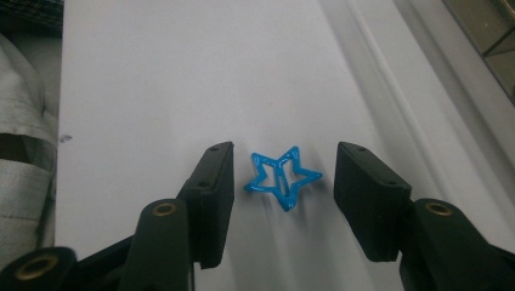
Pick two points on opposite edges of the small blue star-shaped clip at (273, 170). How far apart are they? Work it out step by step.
Real span ≈ 2.6 cm
Opposite edges: (253, 152), (298, 192)
Span in the image = √((298 − 253)² + (192 − 152)²) = 60 px
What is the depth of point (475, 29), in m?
0.146
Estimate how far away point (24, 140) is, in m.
0.153
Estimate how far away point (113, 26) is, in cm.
14.5
